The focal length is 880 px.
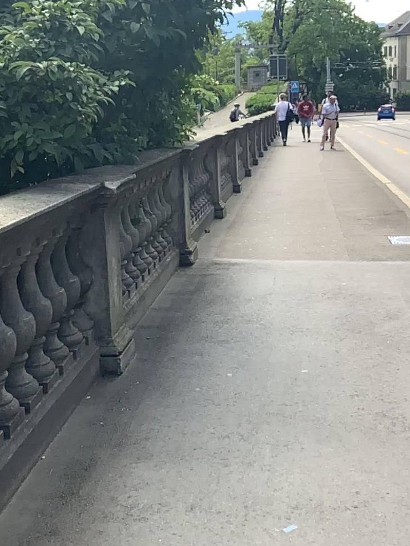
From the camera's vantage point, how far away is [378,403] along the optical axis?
13.5 feet

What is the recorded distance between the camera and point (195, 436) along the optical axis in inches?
149

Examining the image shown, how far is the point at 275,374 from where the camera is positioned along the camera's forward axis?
4.58 meters

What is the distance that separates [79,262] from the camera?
4.45 metres

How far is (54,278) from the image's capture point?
4067mm

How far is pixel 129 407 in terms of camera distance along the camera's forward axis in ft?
13.7

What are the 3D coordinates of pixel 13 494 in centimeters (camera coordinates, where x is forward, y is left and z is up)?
(323, 69, -80)

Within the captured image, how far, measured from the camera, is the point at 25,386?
3703 millimetres

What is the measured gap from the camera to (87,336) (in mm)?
4586

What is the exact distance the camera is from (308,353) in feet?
15.9
